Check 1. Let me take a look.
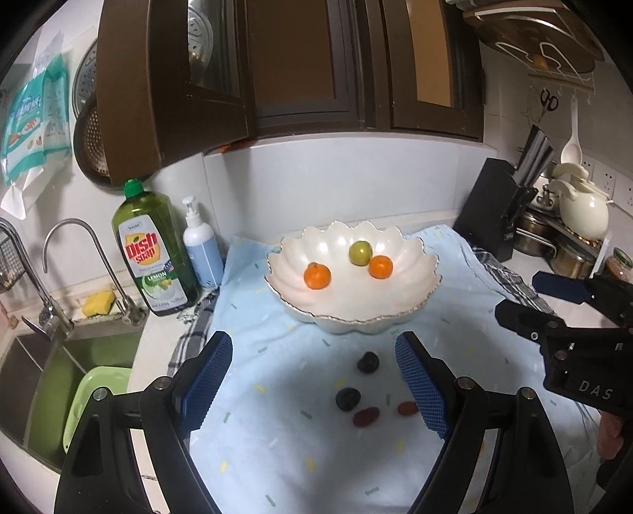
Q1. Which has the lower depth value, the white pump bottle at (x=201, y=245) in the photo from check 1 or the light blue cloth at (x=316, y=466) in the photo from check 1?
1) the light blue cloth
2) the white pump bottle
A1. 1)

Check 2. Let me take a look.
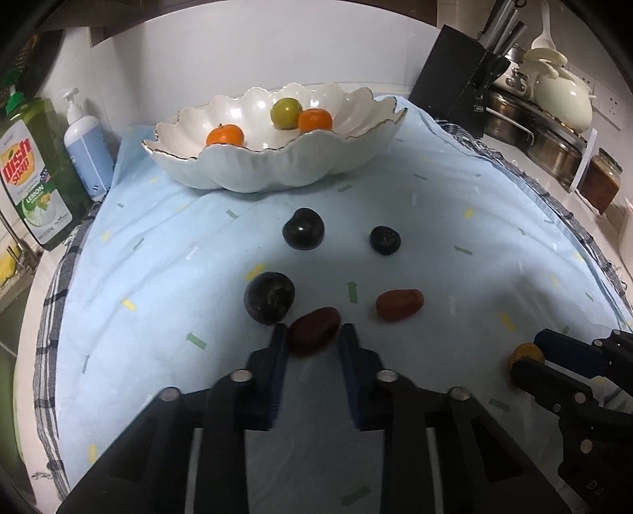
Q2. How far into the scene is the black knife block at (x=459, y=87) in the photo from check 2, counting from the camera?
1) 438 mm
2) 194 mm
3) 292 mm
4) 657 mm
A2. 3)

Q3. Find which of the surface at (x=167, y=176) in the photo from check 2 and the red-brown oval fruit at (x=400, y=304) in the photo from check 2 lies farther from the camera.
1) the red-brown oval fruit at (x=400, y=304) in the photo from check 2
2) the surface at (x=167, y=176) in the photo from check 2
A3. 2)

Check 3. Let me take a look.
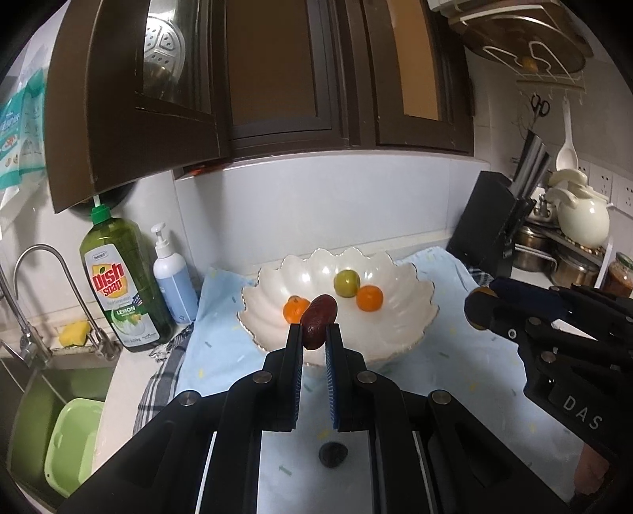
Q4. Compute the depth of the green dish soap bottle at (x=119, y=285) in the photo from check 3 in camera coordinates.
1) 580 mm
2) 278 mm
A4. 2)

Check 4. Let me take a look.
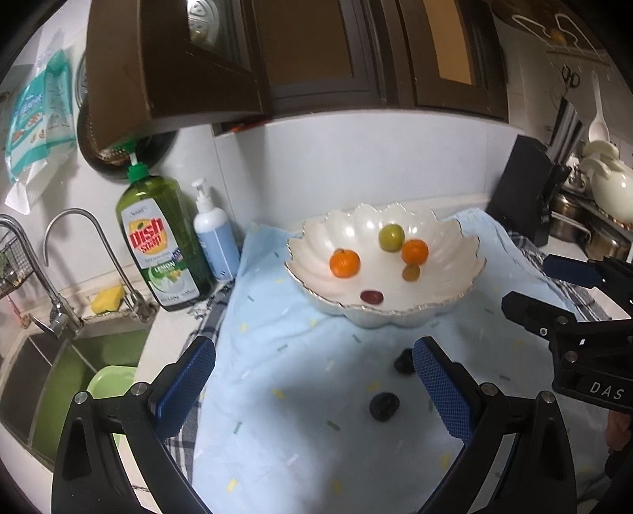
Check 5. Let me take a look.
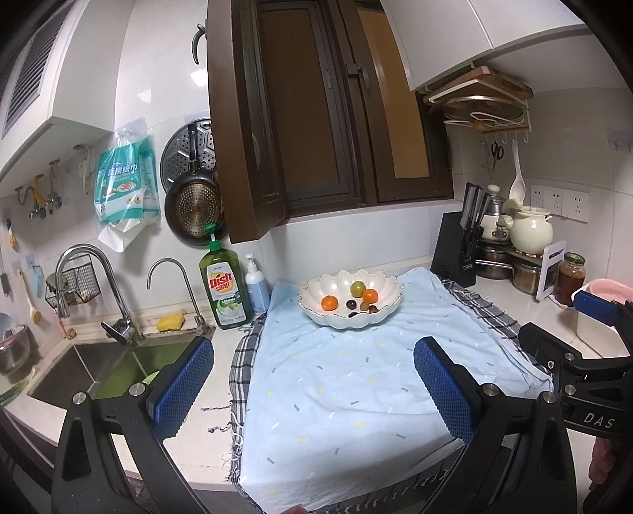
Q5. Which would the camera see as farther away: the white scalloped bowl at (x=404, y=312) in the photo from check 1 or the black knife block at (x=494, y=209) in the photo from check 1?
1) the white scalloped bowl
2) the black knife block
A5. 2)

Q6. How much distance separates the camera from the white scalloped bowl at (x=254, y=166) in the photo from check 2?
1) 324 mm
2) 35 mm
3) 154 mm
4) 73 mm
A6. 3)

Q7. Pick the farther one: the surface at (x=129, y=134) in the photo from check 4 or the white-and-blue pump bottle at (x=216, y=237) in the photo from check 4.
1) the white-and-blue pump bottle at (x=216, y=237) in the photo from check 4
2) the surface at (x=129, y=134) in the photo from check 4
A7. 1)

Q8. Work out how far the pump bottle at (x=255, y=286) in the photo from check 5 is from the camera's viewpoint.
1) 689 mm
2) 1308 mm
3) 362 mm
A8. 1)

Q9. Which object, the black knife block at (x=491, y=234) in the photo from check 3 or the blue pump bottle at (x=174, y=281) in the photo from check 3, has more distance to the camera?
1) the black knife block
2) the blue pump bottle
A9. 1)

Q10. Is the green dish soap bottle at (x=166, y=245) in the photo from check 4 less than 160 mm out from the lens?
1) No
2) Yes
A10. 1)

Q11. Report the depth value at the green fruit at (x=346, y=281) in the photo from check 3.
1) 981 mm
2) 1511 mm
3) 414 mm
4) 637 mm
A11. 3)

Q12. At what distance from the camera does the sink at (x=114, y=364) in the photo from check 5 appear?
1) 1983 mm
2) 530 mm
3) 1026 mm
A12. 2)

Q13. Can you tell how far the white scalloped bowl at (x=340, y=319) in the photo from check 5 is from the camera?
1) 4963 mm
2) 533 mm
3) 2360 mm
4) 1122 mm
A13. 2)

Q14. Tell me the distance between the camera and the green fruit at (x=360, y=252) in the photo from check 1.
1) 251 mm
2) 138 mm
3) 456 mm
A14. 3)

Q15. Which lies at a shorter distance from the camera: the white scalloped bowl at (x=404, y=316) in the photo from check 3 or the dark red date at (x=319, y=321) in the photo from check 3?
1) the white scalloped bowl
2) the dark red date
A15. 2)

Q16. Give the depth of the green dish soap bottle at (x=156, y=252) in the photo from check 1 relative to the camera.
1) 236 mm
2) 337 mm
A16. 2)

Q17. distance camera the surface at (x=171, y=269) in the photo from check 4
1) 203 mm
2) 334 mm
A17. 2)

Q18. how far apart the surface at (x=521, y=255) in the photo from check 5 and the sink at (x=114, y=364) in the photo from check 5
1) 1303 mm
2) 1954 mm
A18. 1)

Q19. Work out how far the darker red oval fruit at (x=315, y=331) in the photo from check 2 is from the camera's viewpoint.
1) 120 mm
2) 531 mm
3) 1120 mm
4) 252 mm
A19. 1)

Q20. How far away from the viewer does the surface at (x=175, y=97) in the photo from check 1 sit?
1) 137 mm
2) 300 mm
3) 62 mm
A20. 1)

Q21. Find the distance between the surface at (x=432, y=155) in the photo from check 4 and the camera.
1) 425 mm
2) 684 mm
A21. 1)

